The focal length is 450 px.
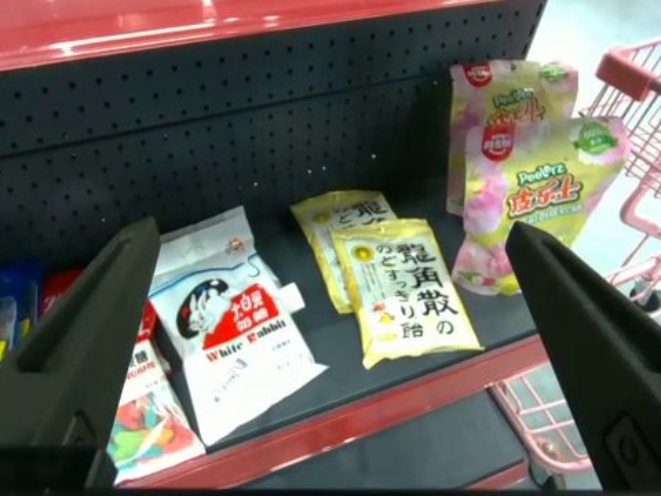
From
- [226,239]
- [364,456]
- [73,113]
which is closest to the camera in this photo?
[73,113]

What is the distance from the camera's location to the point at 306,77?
1.700 ft

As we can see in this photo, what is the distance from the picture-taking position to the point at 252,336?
17.99 inches

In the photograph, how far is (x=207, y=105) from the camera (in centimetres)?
49.2

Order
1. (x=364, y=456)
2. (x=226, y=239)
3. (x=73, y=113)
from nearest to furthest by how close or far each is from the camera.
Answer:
(x=73, y=113)
(x=226, y=239)
(x=364, y=456)

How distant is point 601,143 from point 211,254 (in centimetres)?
42.7

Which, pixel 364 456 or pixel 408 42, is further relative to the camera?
pixel 364 456

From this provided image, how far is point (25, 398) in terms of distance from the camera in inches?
2.72

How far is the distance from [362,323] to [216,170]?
253mm

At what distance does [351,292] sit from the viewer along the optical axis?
1.711 feet

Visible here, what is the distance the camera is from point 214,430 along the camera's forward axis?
420mm

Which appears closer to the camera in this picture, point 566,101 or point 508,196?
point 508,196

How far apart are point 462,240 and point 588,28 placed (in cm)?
288.7

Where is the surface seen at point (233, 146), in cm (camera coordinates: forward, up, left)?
(53.7, 12.0, 11.6)

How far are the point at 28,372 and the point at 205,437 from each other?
383 mm

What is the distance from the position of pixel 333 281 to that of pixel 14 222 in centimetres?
36.7

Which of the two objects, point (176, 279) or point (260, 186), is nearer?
point (176, 279)

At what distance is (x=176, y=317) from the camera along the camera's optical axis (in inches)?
17.82

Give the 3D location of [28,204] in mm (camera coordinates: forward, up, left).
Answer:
(477, 48, 331)

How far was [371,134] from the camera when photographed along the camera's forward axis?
60.8cm

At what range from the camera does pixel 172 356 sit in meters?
0.459

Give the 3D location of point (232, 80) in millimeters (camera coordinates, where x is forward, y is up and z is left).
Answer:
(485, 180, 106)

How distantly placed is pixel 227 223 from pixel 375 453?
52.4 centimetres
